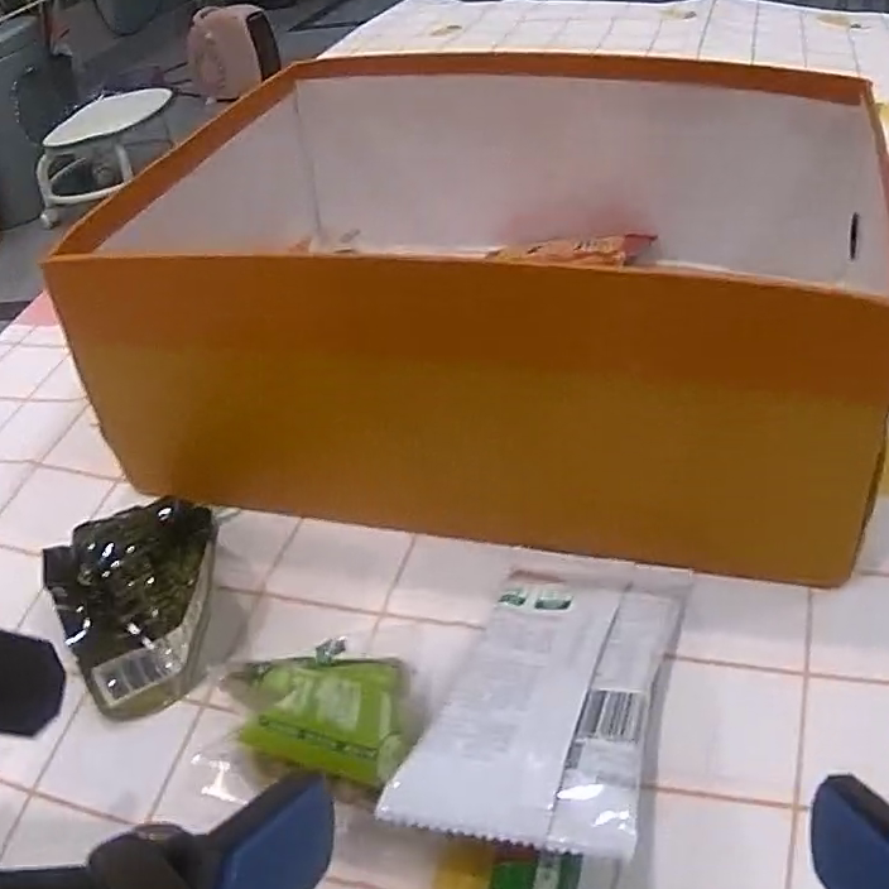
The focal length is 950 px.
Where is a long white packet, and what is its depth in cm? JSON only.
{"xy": [565, 710], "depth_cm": 25.4}
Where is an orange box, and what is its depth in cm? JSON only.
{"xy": [489, 395], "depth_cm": 29.7}
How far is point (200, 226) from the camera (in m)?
0.39
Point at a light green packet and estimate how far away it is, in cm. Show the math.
Pixel: (325, 706)
Edge pixels: (249, 712), (416, 730)
Span in pixels = sqrt((416 - 249)^2 + (730 - 712)^2) = 168 px
Real span ≈ 4.6 cm
Distance from the camera = focal length * real span / span in pixels = 950 * 4.6 / 168 = 26.0 cm
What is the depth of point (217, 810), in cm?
27.3
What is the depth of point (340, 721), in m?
0.24
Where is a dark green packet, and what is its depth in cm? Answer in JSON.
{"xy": [133, 597], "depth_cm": 30.8}
